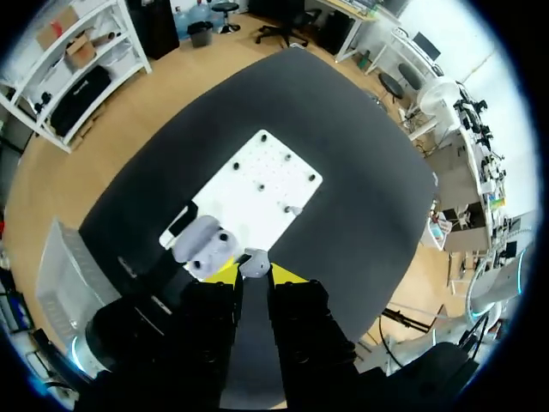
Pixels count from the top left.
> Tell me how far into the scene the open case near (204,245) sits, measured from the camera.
14.2 cm.
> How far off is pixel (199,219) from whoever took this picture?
13.8 cm.
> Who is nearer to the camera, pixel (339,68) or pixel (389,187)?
Pixel (389,187).
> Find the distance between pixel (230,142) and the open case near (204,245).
25.2 cm.
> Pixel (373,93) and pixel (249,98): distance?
187.2 cm.
